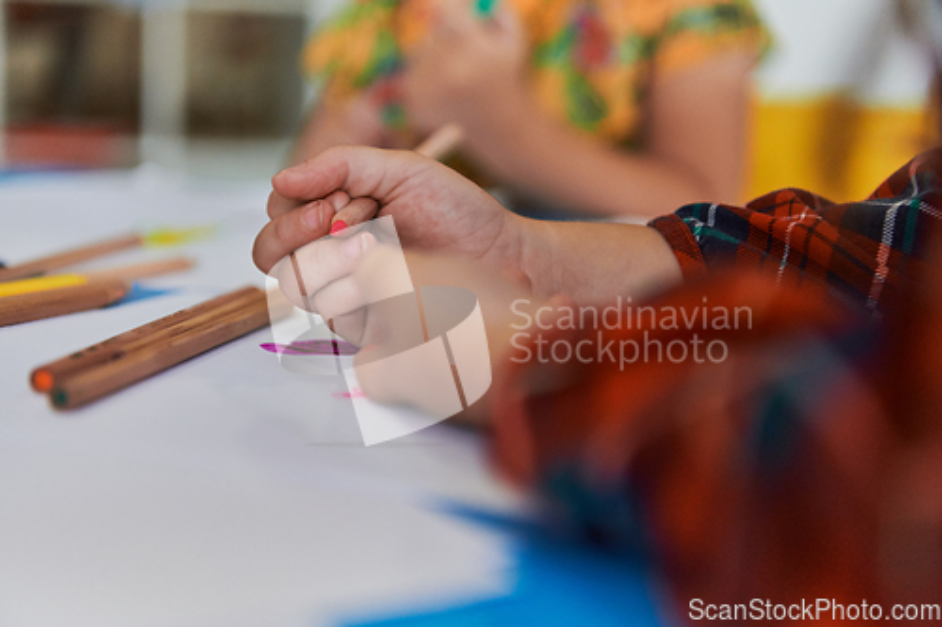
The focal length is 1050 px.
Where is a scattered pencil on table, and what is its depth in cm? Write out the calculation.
Location: (155, 347)
Edges: (36, 390), (283, 298)
Apparent size = √((283 − 36)² + (390 − 298)²) = 264 px
Physical size ≈ 10.6 cm
Depth = focal length × physical size / apparent size = 1050 × 10.6 / 264 = 42.2 cm
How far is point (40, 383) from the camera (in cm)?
39.0
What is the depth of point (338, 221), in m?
0.45
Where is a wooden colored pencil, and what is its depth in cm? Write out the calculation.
Location: (159, 356)
Edges: (51, 401), (285, 311)
Apparent size = √((285 − 51)² + (401 − 311)²) = 251 px
Physical size ≈ 9.9 cm
Depth = focal length × physical size / apparent size = 1050 × 9.9 / 251 = 41.4 cm
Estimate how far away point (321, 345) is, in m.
0.48
